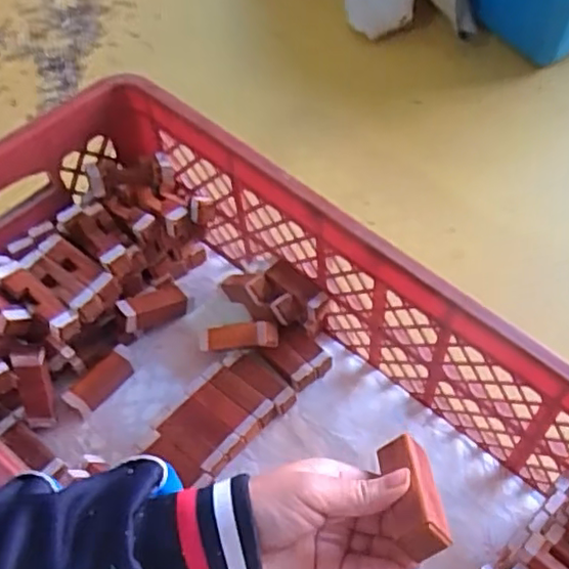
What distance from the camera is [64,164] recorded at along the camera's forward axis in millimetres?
664

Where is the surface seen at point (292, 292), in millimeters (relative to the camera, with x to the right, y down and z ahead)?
(11, 12, 628)

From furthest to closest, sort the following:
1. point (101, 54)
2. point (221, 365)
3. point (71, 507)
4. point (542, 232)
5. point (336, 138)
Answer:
point (101, 54)
point (336, 138)
point (542, 232)
point (221, 365)
point (71, 507)

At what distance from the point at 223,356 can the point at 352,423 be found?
14.4cm

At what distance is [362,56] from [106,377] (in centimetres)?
57.5

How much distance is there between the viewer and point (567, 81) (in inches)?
36.08

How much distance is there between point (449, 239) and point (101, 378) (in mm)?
417

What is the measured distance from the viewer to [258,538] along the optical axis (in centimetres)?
29.6

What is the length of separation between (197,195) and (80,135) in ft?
0.37

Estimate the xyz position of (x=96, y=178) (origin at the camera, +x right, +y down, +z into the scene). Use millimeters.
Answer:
(-169, -89, 665)

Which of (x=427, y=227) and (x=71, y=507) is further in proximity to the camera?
(x=427, y=227)

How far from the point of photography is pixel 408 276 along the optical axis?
511 millimetres

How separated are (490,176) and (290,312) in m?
0.34

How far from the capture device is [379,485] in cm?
31.5

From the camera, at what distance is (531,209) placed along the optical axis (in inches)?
30.36

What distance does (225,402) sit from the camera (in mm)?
608

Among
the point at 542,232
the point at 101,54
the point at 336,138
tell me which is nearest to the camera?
the point at 542,232

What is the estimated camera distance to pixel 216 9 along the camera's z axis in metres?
1.07

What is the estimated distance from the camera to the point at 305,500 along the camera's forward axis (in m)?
0.30

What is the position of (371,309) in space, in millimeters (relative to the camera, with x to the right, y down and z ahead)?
(82, 26, 579)

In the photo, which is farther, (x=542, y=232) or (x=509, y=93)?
(x=509, y=93)

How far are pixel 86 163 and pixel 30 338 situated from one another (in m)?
0.17
